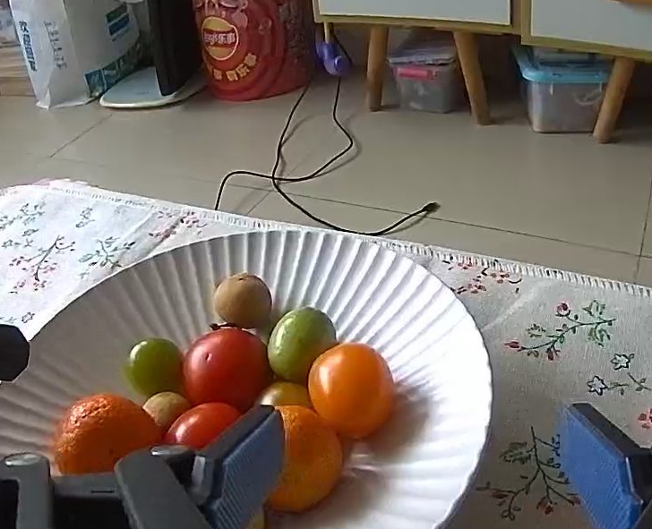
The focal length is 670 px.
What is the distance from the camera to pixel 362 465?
233 millimetres

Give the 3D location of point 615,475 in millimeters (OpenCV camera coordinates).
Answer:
(45, 34, 96)

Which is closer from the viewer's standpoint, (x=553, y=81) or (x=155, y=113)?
(x=553, y=81)

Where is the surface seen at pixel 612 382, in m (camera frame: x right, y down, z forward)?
(0.125, 0.053, 0.271)

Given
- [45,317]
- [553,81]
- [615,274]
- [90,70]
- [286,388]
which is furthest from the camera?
[90,70]

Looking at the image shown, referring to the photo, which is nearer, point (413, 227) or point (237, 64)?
point (413, 227)

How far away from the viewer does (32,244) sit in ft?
1.424

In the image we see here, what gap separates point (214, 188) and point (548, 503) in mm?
959

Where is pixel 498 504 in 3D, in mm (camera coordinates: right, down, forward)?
(64, 92, 237)

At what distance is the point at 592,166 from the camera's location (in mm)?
1017

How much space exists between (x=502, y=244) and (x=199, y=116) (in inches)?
29.33

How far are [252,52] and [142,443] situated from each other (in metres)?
1.203

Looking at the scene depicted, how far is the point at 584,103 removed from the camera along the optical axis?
1.062 metres

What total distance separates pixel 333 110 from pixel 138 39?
2.161 feet

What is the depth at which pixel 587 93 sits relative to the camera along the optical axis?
3.432ft

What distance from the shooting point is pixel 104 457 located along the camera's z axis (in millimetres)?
220

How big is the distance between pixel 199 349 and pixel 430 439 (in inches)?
4.01

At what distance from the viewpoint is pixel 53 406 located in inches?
10.55

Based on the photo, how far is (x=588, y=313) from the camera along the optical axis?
300 mm

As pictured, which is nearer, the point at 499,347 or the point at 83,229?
the point at 499,347

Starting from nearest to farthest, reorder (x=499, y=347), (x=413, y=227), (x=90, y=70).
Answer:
(x=499, y=347) < (x=413, y=227) < (x=90, y=70)

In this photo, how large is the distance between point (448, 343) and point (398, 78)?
40.63 inches

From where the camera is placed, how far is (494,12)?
1.002 meters
